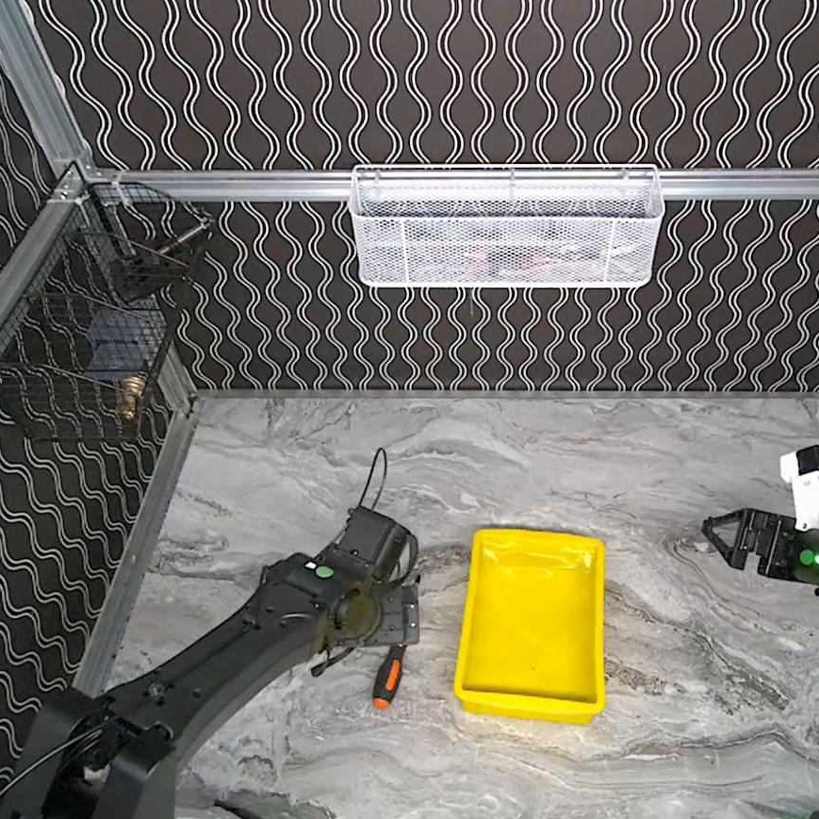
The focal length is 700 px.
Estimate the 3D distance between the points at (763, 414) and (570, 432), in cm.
33.8
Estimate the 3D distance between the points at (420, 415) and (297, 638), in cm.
67.7
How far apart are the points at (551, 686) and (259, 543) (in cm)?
47.8
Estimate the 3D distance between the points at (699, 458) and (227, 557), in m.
0.75
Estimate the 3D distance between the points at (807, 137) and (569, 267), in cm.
35.6
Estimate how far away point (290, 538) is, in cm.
105.2
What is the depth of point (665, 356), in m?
1.20
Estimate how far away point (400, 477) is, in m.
1.13
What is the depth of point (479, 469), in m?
1.13
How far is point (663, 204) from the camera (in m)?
0.88
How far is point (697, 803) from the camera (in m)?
0.82
